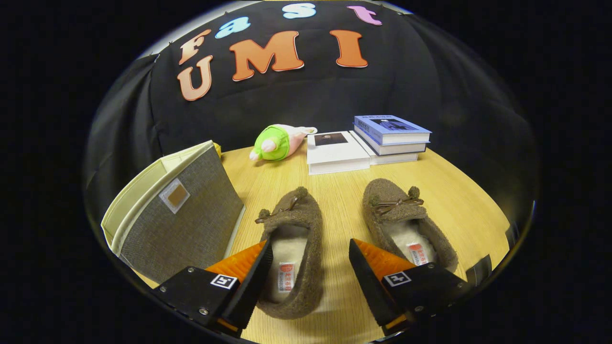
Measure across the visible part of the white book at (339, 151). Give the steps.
Real size ≈ 15.8 cm
Opposite edges: (307, 155), (362, 149)
Size in the image = √((362 − 307)² + (155 − 149)²) = 55 px
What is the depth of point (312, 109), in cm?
67.5
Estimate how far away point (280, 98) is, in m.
0.635
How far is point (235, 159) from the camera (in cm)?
59.3
